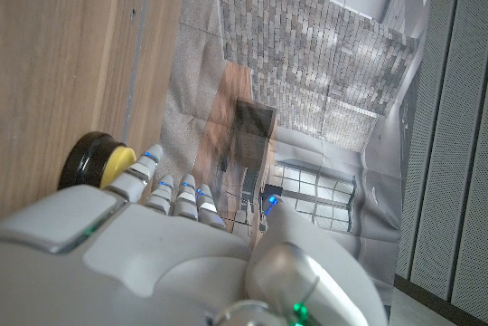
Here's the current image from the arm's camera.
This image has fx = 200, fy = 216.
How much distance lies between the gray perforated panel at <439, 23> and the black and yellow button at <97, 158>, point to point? 196.8 centimetres
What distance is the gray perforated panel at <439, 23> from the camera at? 123.8 centimetres
